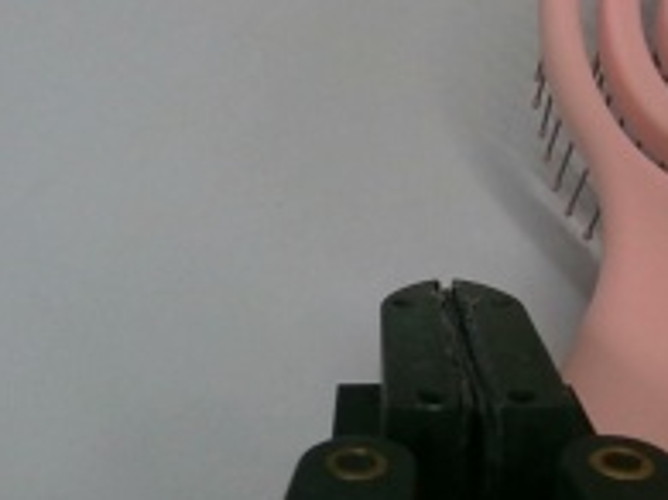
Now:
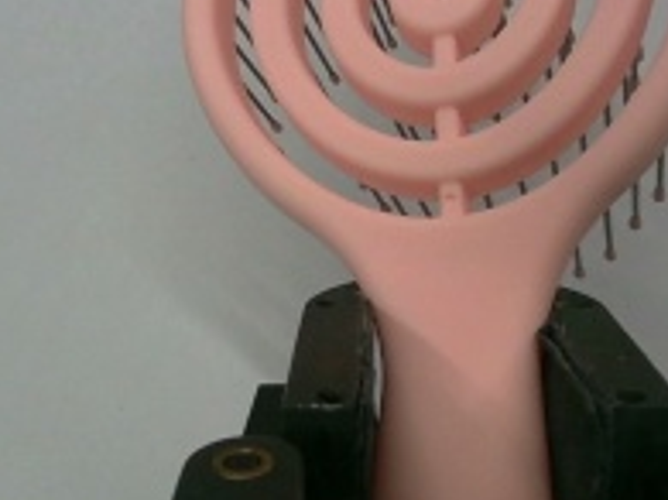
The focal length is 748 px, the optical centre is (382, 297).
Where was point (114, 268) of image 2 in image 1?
[296, 66]
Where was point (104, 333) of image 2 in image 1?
[275, 128]
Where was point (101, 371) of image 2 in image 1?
[265, 165]
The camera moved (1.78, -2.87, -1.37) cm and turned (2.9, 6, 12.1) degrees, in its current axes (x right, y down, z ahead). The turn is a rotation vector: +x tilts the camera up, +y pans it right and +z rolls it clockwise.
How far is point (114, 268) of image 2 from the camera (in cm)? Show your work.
Match in image 1: (296, 66)
Lens distortion: small
Corrected for the turn = (296, 66) rotated by (-2.9, -6, -12.1) degrees = (174, 134)
Parallax in y = 134 − 268 = -134 px
Pixels from centre = 134 − 297 = -163 px
Depth = (focal length × move down − pixels from centre × move ahead) ÷ parallax = (748 × (-2.87) − (-163) × (-1.37)) ÷ (-134) = (-2146.76 − 223.31) ÷ (-134) = -2370.07 ÷ (-134) = 17.7 cm
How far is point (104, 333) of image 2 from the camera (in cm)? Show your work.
Match in image 1: (275, 128)
Lens distortion: small
Corrected for the turn = (275, 128) rotated by (-2.9, -6, -12.1) degrees = (166, 198)
Parallax in y = 198 − 333 = -135 px
Pixels from centre = 198 − 297 = -99 px
Depth = (focal length × move down − pixels from centre × move ahead) ÷ parallax = (748 × (-2.87) − (-99) × (-1.37)) ÷ (-135) = (-2146.76 − 135.63) ÷ (-135) = -2282.39 ÷ (-135) = 16.9 cm
